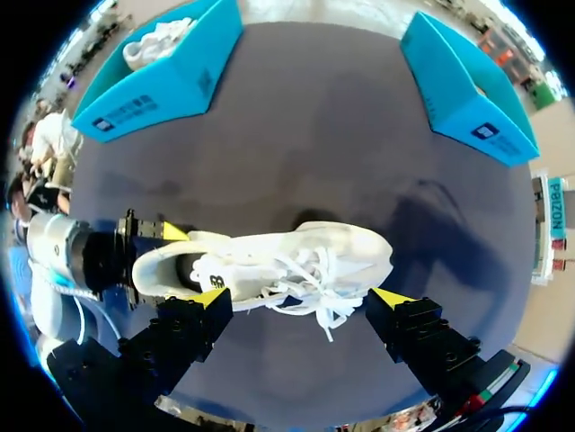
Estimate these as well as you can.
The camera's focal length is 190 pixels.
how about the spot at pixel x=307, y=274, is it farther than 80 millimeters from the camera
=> yes
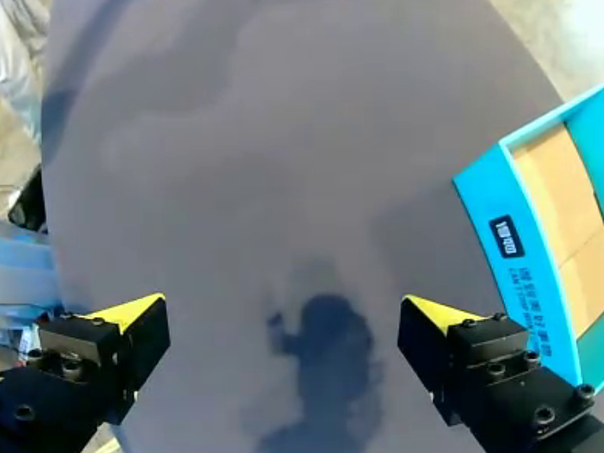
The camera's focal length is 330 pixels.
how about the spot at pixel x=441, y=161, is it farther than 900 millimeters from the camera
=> no
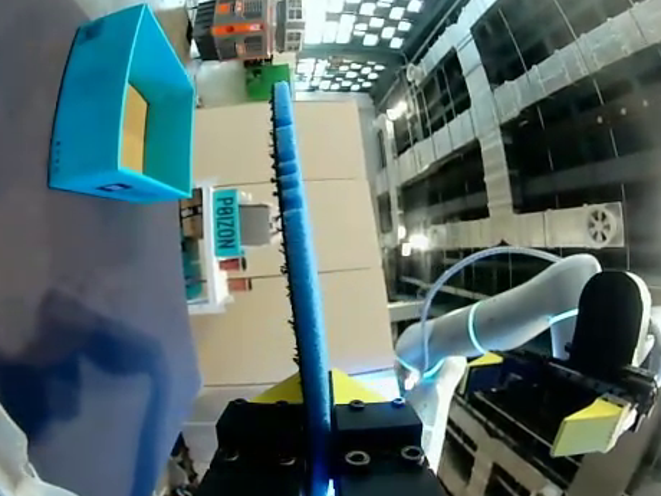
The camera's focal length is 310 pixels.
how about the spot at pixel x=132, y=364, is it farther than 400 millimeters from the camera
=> yes
